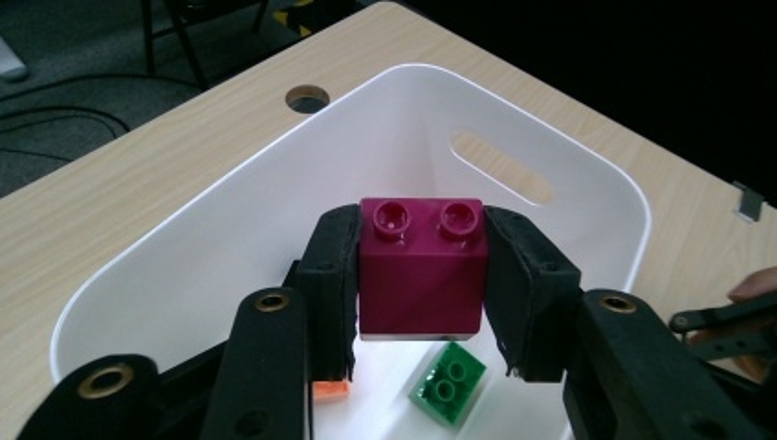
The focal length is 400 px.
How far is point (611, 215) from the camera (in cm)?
24.2
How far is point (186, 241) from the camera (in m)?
0.191
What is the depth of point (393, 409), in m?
0.277
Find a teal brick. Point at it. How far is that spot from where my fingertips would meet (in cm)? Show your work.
Where the fingertips would meet: pixel (422, 246), depth ≈ 11.4 cm
Teal brick: pixel (444, 389), depth ≈ 27.0 cm
Ahead = object depth − fingertip depth = 27.0 − 11.4 = 15.6 cm
Right of the fingertips ≈ 2.9 cm
Down from the fingertips ≈ 10.8 cm
Distance = √(ahead² + right² + down²) = √(15.6² + 2.9² + 10.8²) = 19.2 cm
